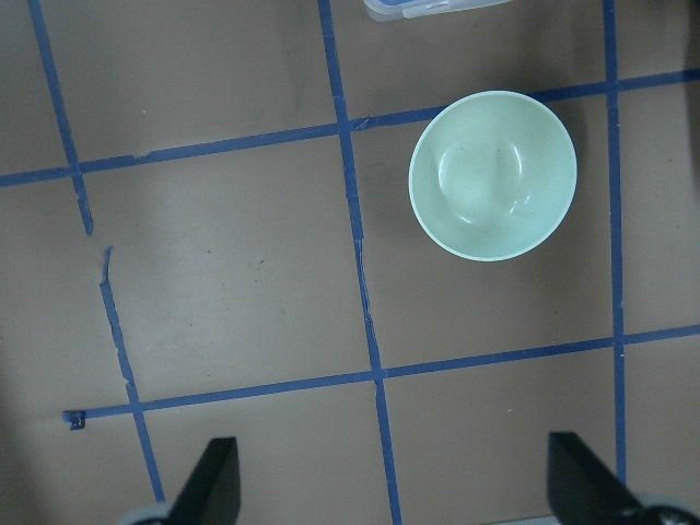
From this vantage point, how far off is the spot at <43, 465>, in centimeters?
Maybe 52.9 cm.
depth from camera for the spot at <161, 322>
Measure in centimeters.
Somewhere near 49.4 cm.
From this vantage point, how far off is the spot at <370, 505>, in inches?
I'd say 21.3 in.
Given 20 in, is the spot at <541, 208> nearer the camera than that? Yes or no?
Yes
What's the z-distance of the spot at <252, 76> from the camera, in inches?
It's roughly 17.5 in from the lens.
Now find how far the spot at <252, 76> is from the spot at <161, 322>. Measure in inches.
Roughly 9.7 in.
